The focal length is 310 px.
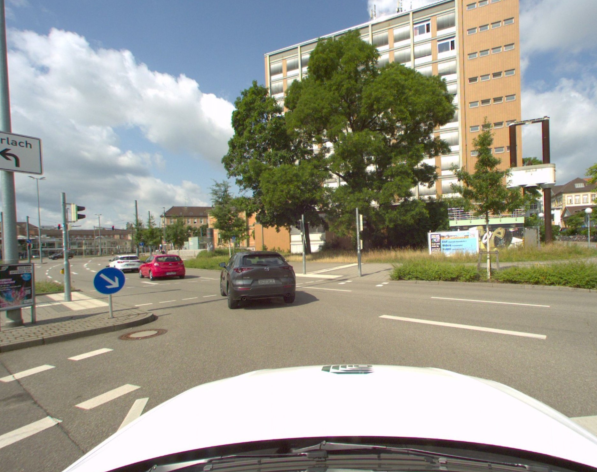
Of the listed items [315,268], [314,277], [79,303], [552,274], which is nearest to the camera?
[552,274]

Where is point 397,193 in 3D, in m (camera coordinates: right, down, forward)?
(7.75, -3.28, 23.24)

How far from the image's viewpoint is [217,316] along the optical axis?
25.0 feet

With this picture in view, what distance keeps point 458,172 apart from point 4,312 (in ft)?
49.8

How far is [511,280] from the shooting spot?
10.2 m

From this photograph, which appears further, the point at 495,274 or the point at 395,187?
the point at 395,187

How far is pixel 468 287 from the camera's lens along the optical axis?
1027 centimetres

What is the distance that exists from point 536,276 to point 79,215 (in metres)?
15.7

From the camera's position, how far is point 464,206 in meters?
11.5

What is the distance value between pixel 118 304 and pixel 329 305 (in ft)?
21.6

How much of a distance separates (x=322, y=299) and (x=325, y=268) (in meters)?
11.7

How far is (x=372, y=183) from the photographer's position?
24853 mm

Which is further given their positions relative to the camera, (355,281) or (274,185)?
(274,185)

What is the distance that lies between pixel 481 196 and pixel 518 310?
5.83m

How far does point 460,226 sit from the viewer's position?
2072 cm

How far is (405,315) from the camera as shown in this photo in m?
6.55

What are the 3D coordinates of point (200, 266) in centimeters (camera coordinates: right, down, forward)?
(-799, 252, 2752)

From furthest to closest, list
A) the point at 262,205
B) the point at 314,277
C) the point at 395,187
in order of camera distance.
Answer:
the point at 262,205
the point at 395,187
the point at 314,277

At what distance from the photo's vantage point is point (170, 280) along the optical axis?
1848 cm

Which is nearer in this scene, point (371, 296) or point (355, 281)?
point (371, 296)

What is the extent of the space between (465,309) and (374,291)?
385cm

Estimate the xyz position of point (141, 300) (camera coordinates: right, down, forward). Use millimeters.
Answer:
(-5030, 2090, 10948)

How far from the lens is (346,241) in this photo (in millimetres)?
40474
